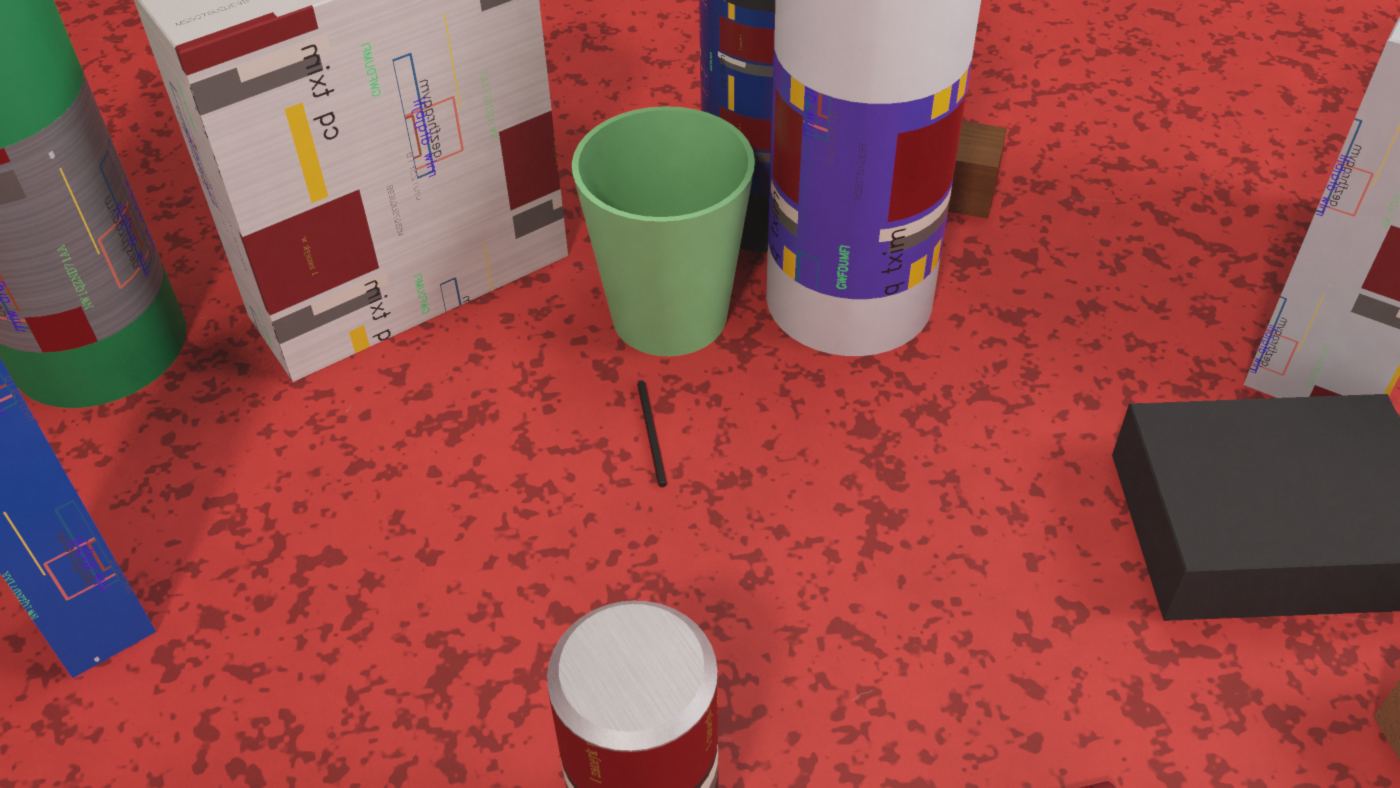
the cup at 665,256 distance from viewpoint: 632 millimetres.
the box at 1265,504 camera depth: 580 millimetres.
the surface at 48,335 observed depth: 640 millimetres.
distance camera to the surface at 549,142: 688 millimetres.
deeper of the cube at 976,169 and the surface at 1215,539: The cube at 976,169.
